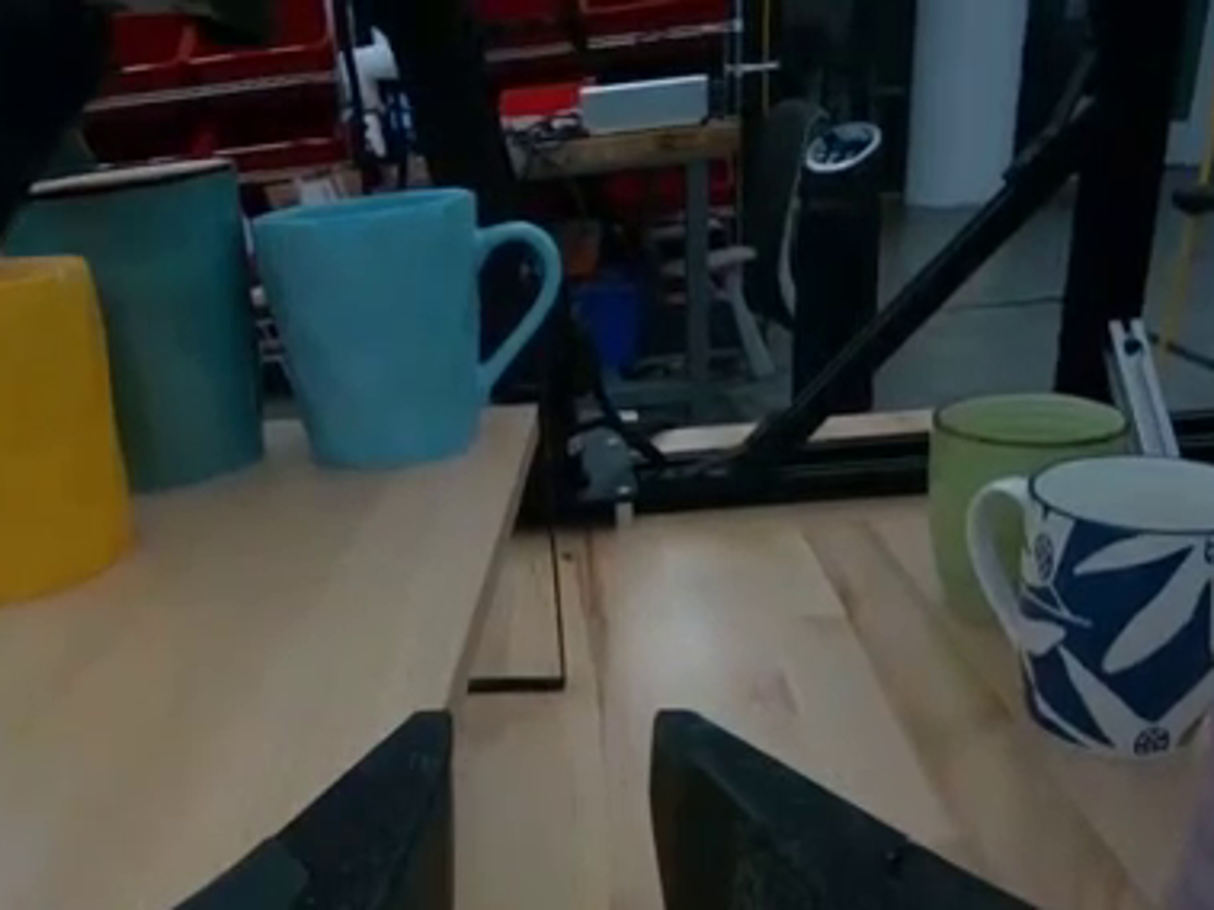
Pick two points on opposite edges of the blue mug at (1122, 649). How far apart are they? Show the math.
Physical size ≈ 12.1 cm
Opposite edges: (1122, 459), (1122, 754)
Size in pixels = 754 - 459 = 295 px
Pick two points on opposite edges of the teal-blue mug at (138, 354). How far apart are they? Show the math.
Physical size ≈ 11.9 cm
Opposite edges: (115, 169), (155, 487)
Size in pixels = √((155 - 115)² + (487 - 169)²) = 321 px
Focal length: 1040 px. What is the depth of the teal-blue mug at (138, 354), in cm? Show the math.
Distance = focal length · physical size / size in pixels = 1040 · 11.9 / 321 = 38.6 cm
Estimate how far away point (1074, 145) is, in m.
0.61
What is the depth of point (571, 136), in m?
2.67
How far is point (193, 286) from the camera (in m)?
0.39
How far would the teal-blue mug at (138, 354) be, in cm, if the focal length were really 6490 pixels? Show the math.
Distance = focal length · physical size / size in pixels = 6490 · 11.9 / 321 = 240.6 cm
